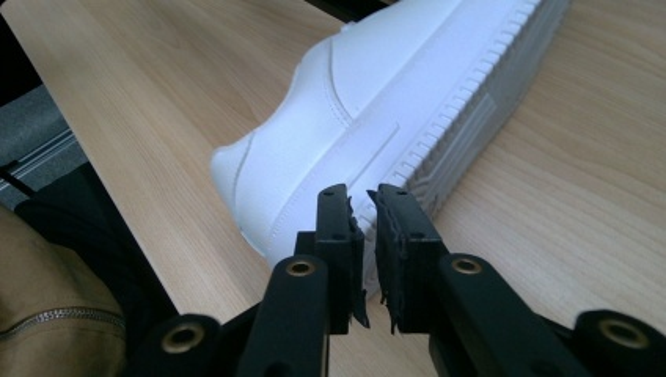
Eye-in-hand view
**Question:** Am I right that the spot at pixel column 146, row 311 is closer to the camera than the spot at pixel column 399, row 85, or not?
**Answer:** No.

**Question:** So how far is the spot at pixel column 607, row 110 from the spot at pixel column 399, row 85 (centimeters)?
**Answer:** 17.0

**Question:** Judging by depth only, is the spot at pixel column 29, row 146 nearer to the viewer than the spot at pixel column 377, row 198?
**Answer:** No.

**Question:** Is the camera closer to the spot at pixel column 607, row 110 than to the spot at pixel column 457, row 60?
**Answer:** No.

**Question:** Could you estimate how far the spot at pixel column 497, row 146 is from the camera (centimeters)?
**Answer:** 22.4

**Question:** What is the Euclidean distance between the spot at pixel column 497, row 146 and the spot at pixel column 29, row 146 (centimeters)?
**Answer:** 169.6

